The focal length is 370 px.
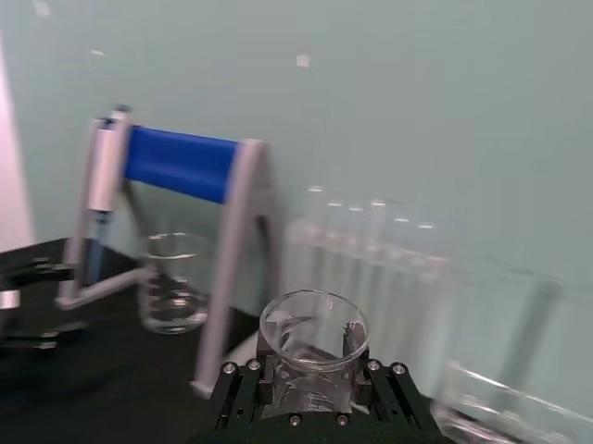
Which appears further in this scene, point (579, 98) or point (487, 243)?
point (487, 243)

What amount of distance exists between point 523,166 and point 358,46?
7.79 inches

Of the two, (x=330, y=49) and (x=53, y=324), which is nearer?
(x=330, y=49)

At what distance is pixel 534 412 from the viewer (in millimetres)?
349

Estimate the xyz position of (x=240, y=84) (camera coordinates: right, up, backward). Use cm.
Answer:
(-7.0, 17.9, -47.1)

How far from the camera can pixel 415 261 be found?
33.9 cm

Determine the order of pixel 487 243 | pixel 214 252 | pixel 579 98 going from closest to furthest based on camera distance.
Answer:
pixel 579 98, pixel 487 243, pixel 214 252

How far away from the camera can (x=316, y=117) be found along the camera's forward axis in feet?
1.378

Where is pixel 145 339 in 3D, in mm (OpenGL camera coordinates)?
(-197, -155, -479)

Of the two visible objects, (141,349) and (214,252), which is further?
(214,252)

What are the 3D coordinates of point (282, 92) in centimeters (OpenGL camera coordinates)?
(-1.5, 15.7, -43.8)

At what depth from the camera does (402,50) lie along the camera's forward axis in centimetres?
35.0

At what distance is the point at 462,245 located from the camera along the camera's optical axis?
0.360 metres

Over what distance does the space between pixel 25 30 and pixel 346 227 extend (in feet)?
2.684

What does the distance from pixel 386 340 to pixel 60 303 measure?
462 mm

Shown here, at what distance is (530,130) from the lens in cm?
30.6

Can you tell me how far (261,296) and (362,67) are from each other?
33.8 centimetres

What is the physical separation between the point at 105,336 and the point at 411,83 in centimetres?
47.8

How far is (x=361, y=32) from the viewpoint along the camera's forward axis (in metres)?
0.368

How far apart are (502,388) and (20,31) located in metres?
1.043

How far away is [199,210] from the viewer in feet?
1.889

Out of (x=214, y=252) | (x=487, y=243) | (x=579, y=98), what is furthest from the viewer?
(x=214, y=252)

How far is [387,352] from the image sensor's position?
0.437 m
